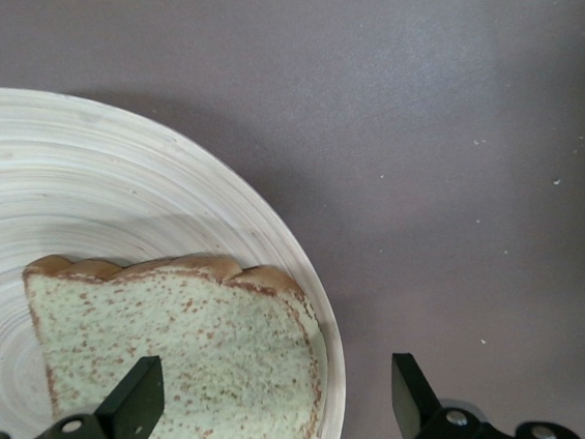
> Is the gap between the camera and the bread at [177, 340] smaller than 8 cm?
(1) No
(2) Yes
(1)
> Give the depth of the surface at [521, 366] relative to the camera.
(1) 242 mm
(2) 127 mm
(1)
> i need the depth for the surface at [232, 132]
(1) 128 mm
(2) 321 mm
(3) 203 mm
(3)
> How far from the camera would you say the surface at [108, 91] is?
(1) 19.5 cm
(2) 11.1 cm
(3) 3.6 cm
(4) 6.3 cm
(1)
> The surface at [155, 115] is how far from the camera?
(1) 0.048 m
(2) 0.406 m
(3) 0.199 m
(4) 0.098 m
(3)
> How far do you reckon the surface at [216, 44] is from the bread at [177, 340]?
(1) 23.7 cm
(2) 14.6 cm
(2)
